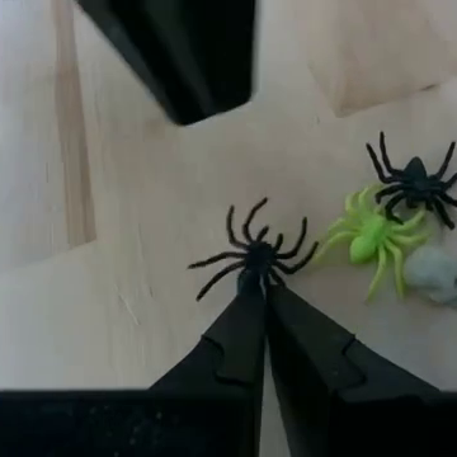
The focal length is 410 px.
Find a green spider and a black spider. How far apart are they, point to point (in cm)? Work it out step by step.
Green spider: at (380, 235), depth ≈ 10.8 cm
Black spider: at (419, 188), depth ≈ 11.3 cm
Difference across the image ≈ 1.8 cm
Depth difference = 11.3 - 10.8 = 0.5 cm
Straight-line distance = sqrt(difference across the image^2 + depth difference^2) = sqrt(1.8^2 + 0.5^2) = 1.9 cm
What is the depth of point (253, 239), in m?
0.121
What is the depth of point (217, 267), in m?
0.120
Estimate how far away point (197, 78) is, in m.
0.082
